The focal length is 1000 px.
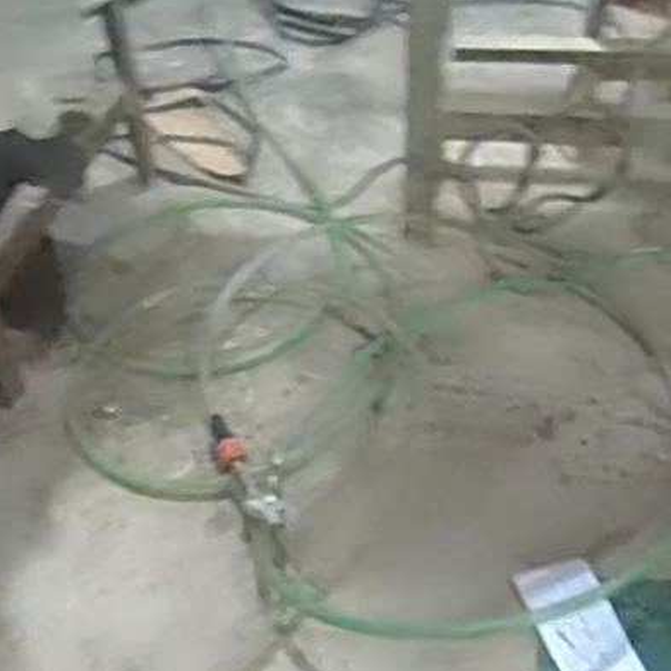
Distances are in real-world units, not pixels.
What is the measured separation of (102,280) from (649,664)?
2.863 feet

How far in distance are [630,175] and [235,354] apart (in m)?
0.61

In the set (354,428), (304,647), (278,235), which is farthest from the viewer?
(278,235)

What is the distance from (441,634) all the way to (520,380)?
1.196 feet

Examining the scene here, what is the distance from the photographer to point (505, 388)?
1180mm

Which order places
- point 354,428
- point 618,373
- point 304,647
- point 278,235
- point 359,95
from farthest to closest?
point 359,95 → point 278,235 → point 618,373 → point 354,428 → point 304,647

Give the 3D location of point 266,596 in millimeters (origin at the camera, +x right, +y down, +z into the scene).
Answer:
(-66, 253, 953)

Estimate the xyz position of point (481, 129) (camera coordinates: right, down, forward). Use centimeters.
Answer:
(17.9, -25.3, 126.2)

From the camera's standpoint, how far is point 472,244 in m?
1.38

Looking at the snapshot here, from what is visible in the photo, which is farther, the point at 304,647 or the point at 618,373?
the point at 618,373

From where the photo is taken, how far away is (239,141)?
5.259 feet

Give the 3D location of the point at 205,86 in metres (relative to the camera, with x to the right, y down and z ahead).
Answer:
(-0.230, -0.437, 1.776)

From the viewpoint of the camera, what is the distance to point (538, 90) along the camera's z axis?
152.6 cm

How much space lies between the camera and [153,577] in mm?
963

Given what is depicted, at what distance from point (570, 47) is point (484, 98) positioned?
17.5 cm

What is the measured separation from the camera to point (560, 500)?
1032 mm

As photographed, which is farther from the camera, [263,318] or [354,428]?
[263,318]

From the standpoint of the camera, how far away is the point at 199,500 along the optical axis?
106.9 cm

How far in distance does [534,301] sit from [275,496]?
0.47 m

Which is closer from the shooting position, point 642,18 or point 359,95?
point 359,95

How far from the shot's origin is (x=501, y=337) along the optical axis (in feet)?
4.10

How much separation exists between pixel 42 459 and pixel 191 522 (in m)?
0.21

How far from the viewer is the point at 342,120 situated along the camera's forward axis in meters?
1.60
